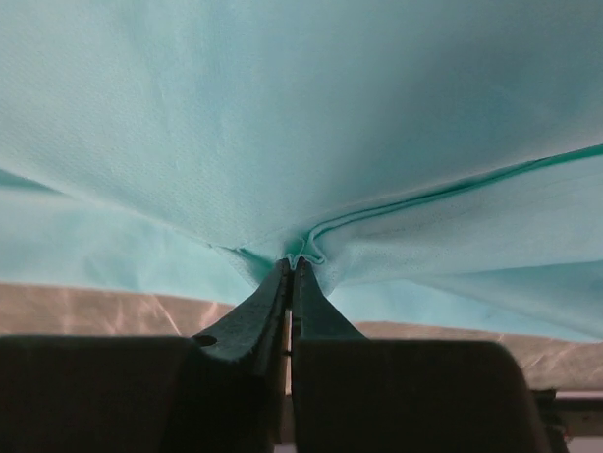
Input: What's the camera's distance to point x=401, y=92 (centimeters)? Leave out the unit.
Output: 13.4
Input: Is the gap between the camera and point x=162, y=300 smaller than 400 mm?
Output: Yes
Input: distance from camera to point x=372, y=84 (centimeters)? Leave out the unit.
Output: 13.2
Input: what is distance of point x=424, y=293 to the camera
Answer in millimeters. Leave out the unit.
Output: 214
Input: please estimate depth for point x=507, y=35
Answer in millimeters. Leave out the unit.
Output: 121
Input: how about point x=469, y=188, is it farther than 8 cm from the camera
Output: Yes
